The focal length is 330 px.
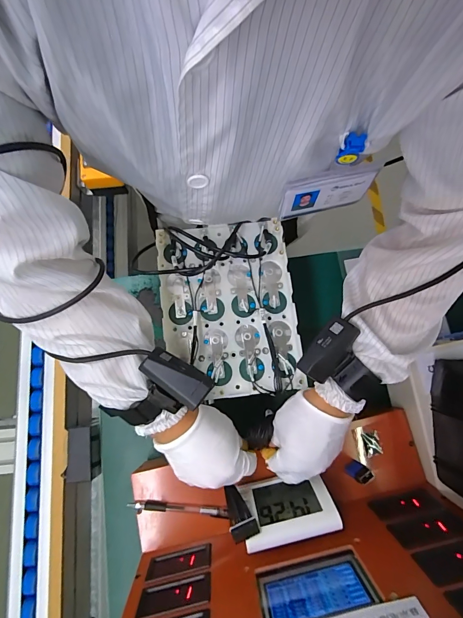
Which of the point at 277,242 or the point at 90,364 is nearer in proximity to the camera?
the point at 90,364

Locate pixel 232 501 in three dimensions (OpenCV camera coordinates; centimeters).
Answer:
(0.1, 23.0, 39.8)

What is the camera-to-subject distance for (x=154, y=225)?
2.259ft

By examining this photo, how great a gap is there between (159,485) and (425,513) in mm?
343

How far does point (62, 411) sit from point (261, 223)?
16.84 inches

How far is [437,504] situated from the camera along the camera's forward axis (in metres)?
0.42

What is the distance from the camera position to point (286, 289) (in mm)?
456

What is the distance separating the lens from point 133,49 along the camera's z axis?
0.20m

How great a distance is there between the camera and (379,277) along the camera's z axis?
33.4cm

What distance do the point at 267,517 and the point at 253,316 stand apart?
0.24 m

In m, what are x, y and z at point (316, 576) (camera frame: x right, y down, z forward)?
(0.090, 0.284, 0.355)

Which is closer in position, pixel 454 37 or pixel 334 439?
pixel 454 37

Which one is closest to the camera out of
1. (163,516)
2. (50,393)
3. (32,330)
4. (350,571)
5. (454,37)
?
(454,37)

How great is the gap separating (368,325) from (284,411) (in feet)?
0.46

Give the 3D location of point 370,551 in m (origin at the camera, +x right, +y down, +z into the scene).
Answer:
(0.154, 0.268, 0.369)

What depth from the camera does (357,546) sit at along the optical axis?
1.244 ft

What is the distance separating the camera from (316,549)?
0.39m

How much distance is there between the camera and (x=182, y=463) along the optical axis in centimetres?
36.7

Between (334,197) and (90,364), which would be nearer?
(90,364)

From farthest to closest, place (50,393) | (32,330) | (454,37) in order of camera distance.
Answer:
1. (50,393)
2. (32,330)
3. (454,37)

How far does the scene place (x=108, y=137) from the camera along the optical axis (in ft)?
0.86

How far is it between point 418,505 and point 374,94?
467 mm

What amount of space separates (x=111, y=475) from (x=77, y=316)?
1.235 feet
